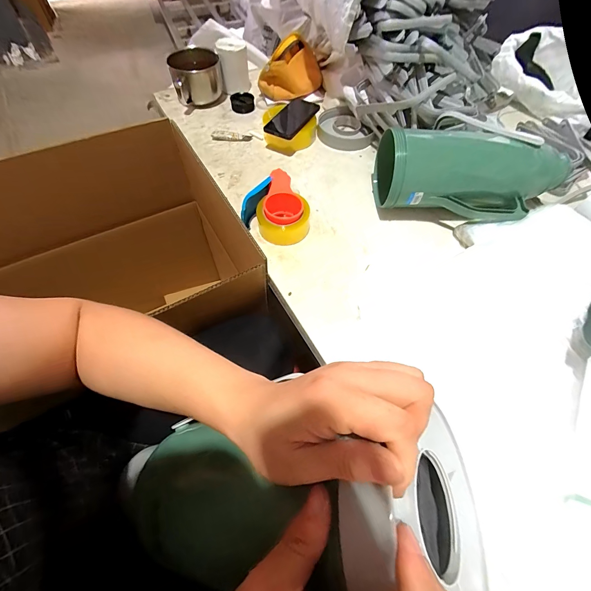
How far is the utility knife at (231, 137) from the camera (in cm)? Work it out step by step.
Opposite edges: (210, 135), (252, 138)
True span across the line of sight ≈ 11.1 cm
Apparent span = √((252 - 210)² + (138 - 135)²) = 42 px
Focal length ≈ 300 px
Distance = focal length · true span / apparent span = 300 · 11.1 / 42 = 79.3 cm
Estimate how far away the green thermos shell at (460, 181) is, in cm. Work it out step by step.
Opposite edges: (376, 150), (567, 178)
True span across the line of sight ≈ 39.4 cm
Apparent span = √((567 - 376)² + (178 - 150)²) = 193 px
Distance = focal length · true span / apparent span = 300 · 39.4 / 193 = 61.2 cm
